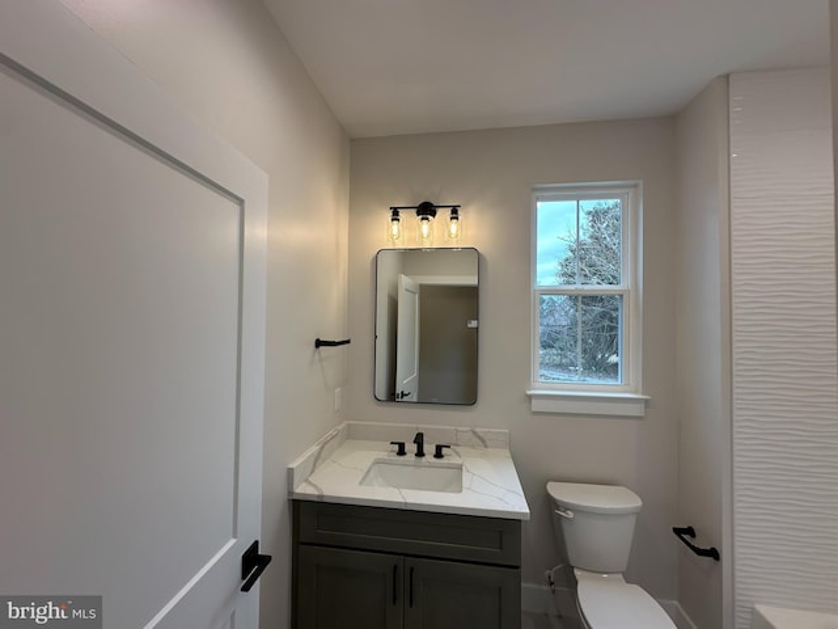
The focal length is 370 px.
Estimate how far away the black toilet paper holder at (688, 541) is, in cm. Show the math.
Edges: (677, 526), (717, 561)
Actual size ≈ 24.9 cm
Apparent size = √((717 − 677)² + (561 − 526)²) = 53 px
Distance from the camera = focal length × actual size ÷ apparent size = 370 × 24.9 ÷ 53 = 173.8 cm
